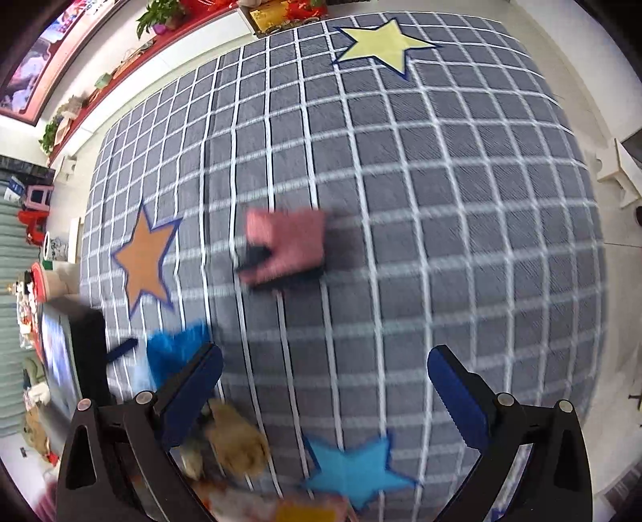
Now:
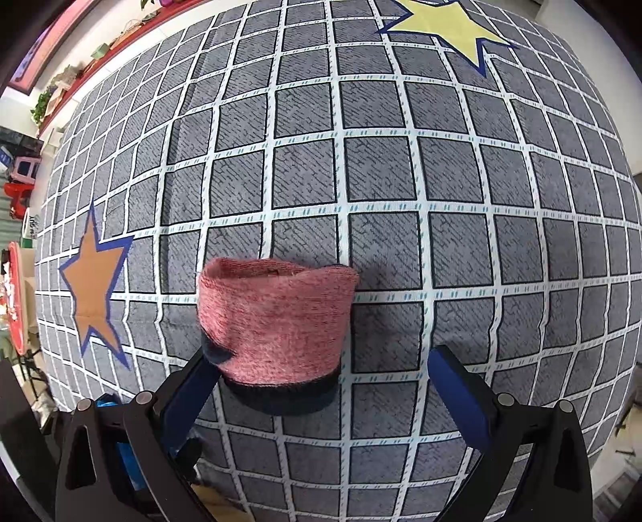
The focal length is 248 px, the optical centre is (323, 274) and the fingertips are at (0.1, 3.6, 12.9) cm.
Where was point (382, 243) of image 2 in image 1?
[336, 195]
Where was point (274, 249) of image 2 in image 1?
[276, 207]
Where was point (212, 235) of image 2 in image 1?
[239, 205]
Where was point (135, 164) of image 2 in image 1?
[179, 170]
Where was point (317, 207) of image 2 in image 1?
[298, 181]
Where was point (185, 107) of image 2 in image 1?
[211, 131]
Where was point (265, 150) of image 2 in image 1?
[267, 154]
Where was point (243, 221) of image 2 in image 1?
[256, 194]
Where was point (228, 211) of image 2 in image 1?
[247, 190]
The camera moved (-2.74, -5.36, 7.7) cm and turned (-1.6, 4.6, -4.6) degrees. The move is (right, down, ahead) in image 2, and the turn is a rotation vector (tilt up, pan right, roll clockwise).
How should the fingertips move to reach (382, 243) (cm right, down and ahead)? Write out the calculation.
In image 1: (336, 195)
Lens distortion: small
Corrected for the turn = (336, 195) rotated by (1.6, -4.6, 4.6) degrees = (323, 188)
Disparity in x = 323 - 382 = -59 px
Pixels from centre = 323 - 323 = 0 px
Depth = (focal length * move right - pixels from centre * move ahead) / disparity = (248 * (-2.74) - 0 * 7.7) / (-59) = (-679.52 - 0) / (-59) = -679.52 / (-59) = 11.5 cm
Right of the camera = (x - centre x) * depth / focal length = (382 - 323) * 11.5 / 248 = 2.7 cm
Down from the camera = (y - centre y) * depth / focal length = (243 - 274) * 11.5 / 248 = -1.4 cm
From the fingertips = (right, down, depth) - fingertips = (2.7, -1.4, 11.5) - (0.1, 3.6, 12.9) = (2.6, -5.0, -1.4) cm
Would the fingertips close on that exact spot? no
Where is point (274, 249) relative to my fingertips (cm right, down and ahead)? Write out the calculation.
In image 1: (276, 207)
Lens distortion: too large to triangulate
Estimated depth ≈ 11.9 cm
Right of the camera = (x - centre x) * depth / focal length = (274 - 323) * 11.9 / 248 = -2.4 cm
Down from the camera = (y - centre y) * depth / focal length = (249 - 274) * 11.9 / 248 = -1.2 cm
From the fingertips = (right, down, depth) - fingertips = (-2.4, -1.2, 11.9) - (0.1, 3.6, 12.9) = (-2.5, -4.8, -1.0) cm
Would the fingertips close on that exact spot? no
